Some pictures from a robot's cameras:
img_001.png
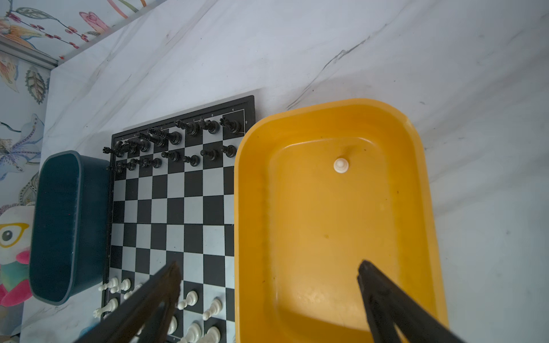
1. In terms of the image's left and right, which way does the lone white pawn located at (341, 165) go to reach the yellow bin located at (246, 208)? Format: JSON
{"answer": "left"}
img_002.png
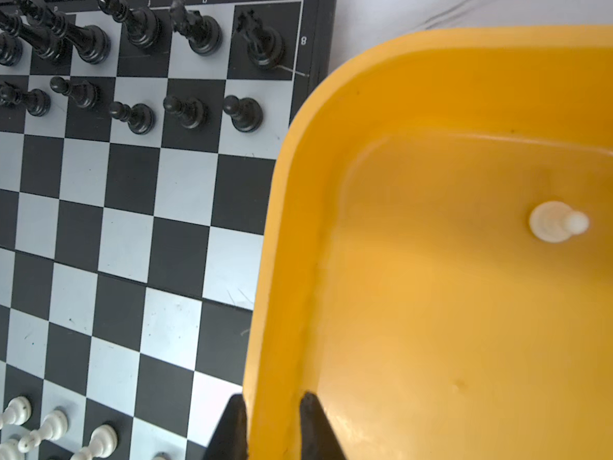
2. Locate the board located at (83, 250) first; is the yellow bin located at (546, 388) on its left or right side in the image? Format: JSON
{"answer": "right"}
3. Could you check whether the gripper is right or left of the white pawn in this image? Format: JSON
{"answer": "right"}
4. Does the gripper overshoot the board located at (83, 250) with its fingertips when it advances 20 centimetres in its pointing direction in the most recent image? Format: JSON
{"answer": true}
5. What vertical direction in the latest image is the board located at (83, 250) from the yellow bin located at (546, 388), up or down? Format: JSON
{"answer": "up"}
